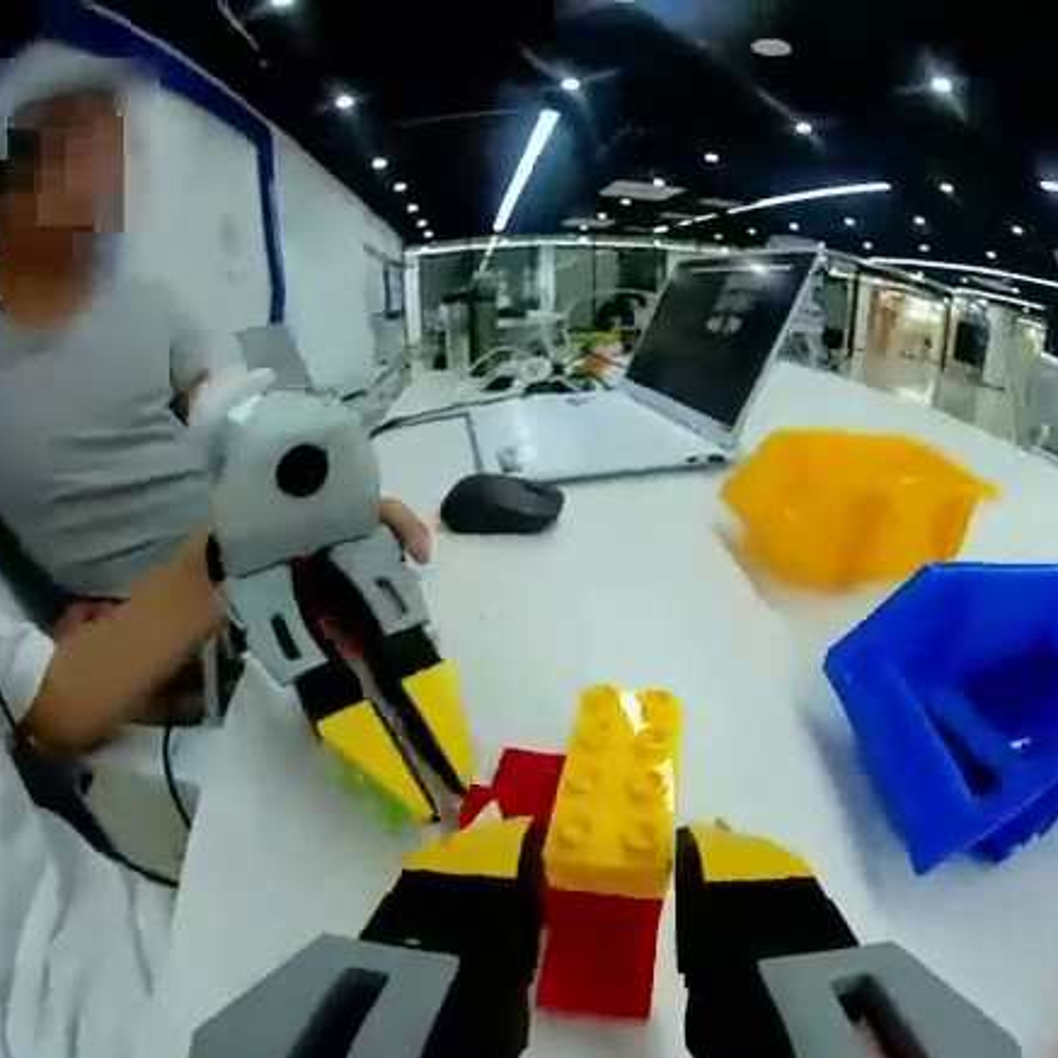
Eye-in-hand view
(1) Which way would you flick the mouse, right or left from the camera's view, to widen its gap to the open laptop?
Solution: left
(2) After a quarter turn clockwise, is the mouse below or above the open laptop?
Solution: above
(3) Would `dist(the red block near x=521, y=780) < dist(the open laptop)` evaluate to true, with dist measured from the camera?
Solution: yes
